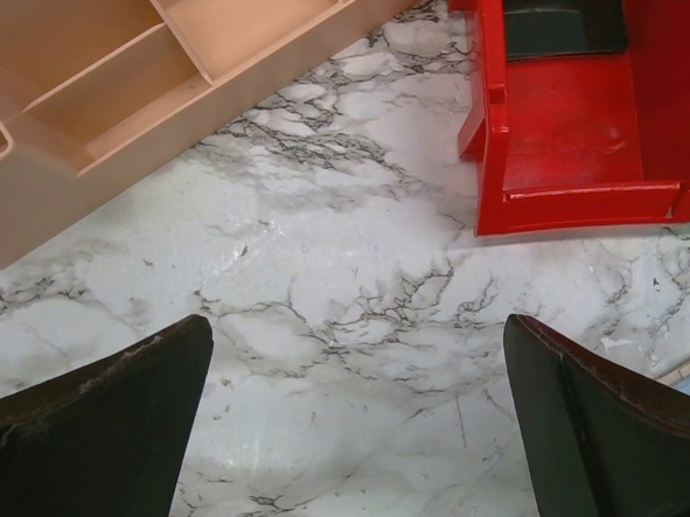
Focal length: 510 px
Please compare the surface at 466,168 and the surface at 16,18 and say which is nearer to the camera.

surface at 16,18

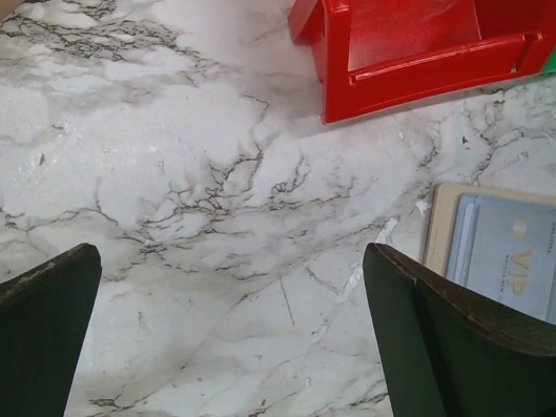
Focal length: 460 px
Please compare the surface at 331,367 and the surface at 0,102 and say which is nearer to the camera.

surface at 0,102

